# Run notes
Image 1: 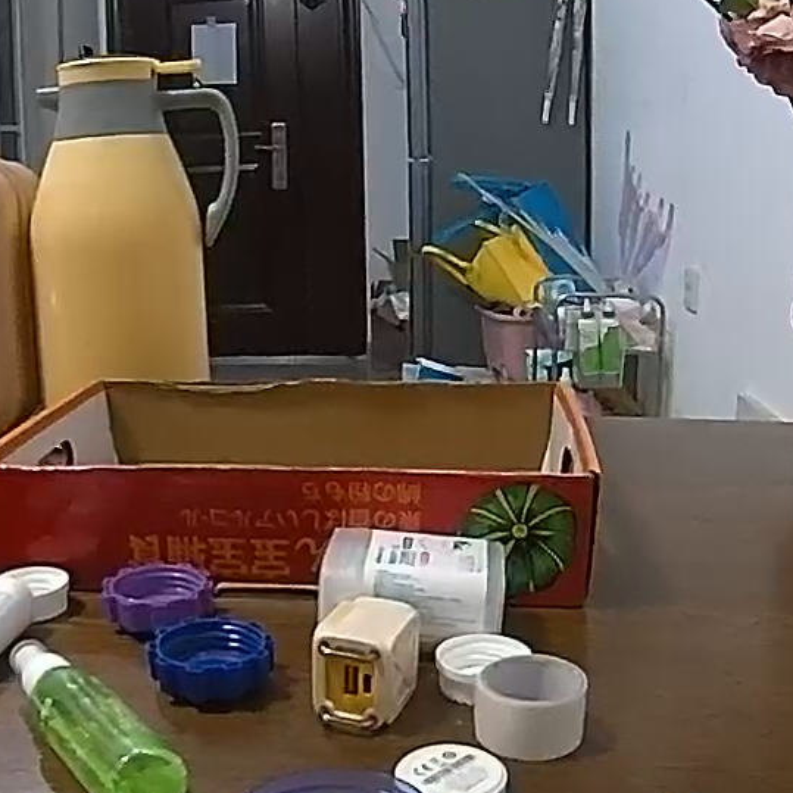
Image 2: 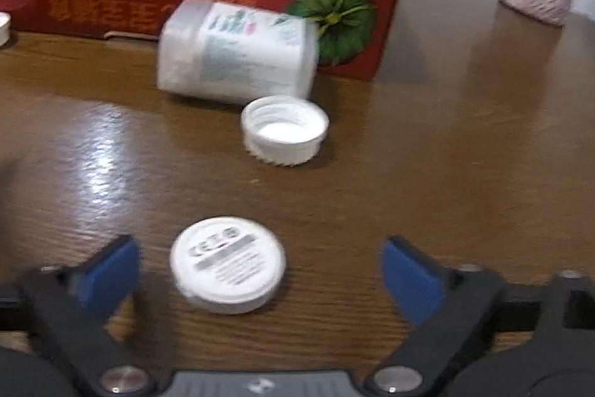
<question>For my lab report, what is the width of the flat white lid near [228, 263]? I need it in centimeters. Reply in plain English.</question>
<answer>That'd be about 4.2 cm.</answer>
